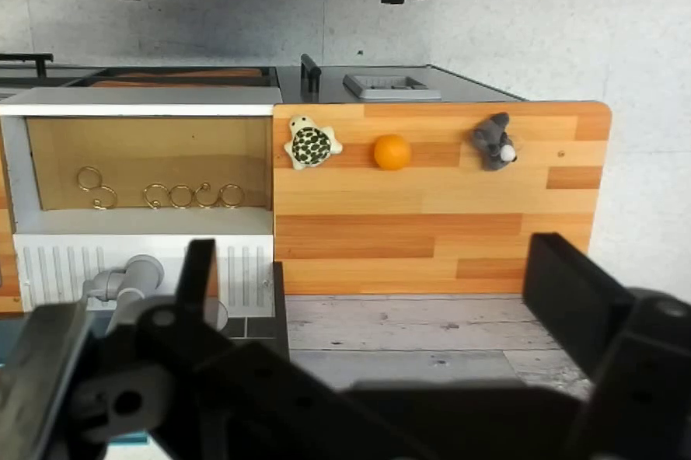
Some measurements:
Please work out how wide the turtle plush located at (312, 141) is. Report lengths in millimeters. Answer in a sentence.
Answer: The turtle plush located at (312, 141) has a width of 62 millimeters.
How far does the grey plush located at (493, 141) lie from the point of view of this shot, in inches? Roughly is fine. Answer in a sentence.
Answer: The camera sees the grey plush located at (493, 141) at a depth of 26 inches.
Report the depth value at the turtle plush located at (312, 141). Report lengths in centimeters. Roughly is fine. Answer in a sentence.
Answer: From the viewpoint of this photo, the turtle plush located at (312, 141) is 67 centimeters away.
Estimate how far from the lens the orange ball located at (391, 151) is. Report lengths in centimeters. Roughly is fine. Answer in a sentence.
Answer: Measured from the camera, the orange ball located at (391, 151) is 66 centimeters away.
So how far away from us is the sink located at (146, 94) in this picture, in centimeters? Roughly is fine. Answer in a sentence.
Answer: The sink located at (146, 94) is at a depth of 76 centimeters.
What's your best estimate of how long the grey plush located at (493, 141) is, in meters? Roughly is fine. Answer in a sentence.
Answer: In the real world, the longest dimension of the grey plush located at (493, 141) is about 0.06 meters.
